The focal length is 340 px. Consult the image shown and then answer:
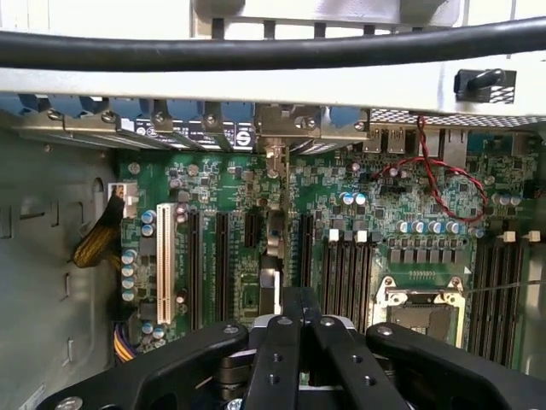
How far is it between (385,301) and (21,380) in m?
0.231

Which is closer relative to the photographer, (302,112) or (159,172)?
(302,112)

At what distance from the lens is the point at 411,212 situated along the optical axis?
259mm

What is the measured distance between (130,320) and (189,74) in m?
0.199

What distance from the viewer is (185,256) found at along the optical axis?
0.249 metres

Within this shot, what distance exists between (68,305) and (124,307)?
0.191 ft

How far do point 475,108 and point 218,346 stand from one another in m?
0.105

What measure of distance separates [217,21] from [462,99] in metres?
0.213

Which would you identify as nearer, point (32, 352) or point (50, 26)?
point (32, 352)

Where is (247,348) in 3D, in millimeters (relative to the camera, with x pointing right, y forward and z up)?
(-8, 104, -43)

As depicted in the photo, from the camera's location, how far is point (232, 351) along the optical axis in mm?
99

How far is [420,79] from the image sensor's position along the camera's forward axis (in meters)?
0.097

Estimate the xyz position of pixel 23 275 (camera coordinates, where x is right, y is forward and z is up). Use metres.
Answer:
(-0.114, 0.152, -0.030)

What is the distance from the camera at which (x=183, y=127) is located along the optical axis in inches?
5.43

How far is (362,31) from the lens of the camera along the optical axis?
0.865 ft

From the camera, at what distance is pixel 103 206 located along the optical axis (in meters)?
0.233

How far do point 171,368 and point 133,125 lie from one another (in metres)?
0.101

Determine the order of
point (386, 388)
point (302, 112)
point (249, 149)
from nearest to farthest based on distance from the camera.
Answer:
point (386, 388) → point (302, 112) → point (249, 149)

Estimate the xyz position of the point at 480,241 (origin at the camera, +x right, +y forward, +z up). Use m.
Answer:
(0.165, 0.263, -0.026)

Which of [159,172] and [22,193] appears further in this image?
[159,172]

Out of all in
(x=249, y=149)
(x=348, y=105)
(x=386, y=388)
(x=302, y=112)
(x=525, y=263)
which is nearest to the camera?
(x=386, y=388)

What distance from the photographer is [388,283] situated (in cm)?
26.2

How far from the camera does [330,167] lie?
0.827 ft
